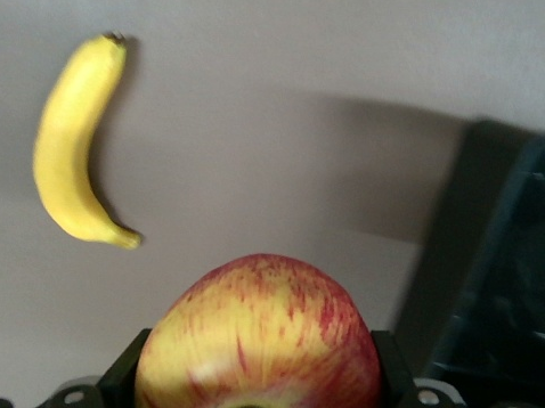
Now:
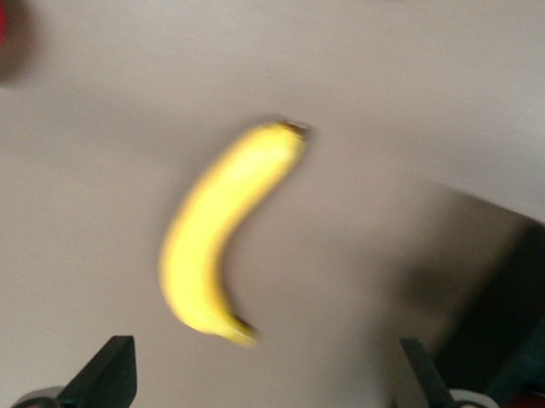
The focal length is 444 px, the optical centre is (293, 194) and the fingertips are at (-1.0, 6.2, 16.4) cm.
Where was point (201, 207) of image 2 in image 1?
[50, 122]
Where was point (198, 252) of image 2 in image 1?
[59, 164]
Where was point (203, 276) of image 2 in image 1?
[71, 186]
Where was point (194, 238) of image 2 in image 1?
[52, 152]
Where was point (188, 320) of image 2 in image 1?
[75, 233]
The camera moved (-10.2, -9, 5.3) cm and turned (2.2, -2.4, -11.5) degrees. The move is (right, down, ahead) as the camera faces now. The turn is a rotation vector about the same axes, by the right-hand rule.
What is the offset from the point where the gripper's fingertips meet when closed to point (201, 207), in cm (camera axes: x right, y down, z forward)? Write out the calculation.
Same point in image 1: (50, 122)
Lens distortion: small
With the camera's turn undone = (50, 122) rotated by (-2.2, 2.4, 11.5) degrees = (92, 97)
Shift in y = 97 − 207 = -110 px
Pixels from centre = 97 − 194 = -97 px
Depth = (focal length × move down − pixels from centre × move ahead) ÷ shift = (444 × (-9) − (-97) × 5.3) ÷ (-110) = (-3996 − (-514.1)) ÷ (-110) = -3481.9 ÷ (-110) = 31.7 cm
Right of the camera = (x − centre x) × depth ÷ focal length = (201 − 293) × 31.7 ÷ 444 = -6.6 cm
Down from the camera = (y − centre y) × depth ÷ focal length = (207 − 194) × 31.7 ÷ 444 = 0.9 cm
Offset = (right, down, depth) − fingertips = (-6.6, 0.9, 31.7) − (-1.0, 6.2, 16.4) = (-5.6, -5.3, 15.3) cm
Between the fingers? no
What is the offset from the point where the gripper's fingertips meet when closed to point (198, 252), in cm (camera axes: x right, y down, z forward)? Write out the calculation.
Same point in image 1: (59, 164)
Lens distortion: small
With the camera's turn undone = (59, 164) rotated by (-2.2, 2.4, 11.5) degrees = (92, 138)
Shift in y = 138 − 252 = -114 px
Pixels from centre = 138 − 194 = -56 px
Depth = (focal length × move down − pixels from centre × move ahead) ÷ shift = (444 × (-9) − (-56) × 5.3) ÷ (-114) = (-3996 − (-296.8)) ÷ (-114) = -3699.2 ÷ (-114) = 32.4 cm
Right of the camera = (x − centre x) × depth ÷ focal length = (198 − 293) × 32.4 ÷ 444 = -6.9 cm
Down from the camera = (y − centre y) × depth ÷ focal length = (252 − 194) × 32.4 ÷ 444 = 4.2 cm
Offset = (right, down, depth) − fingertips = (-6.9, 4.2, 32.4) − (-1.0, 6.2, 16.4) = (-5.9, -2.0, 16.0) cm
Between the fingers? no
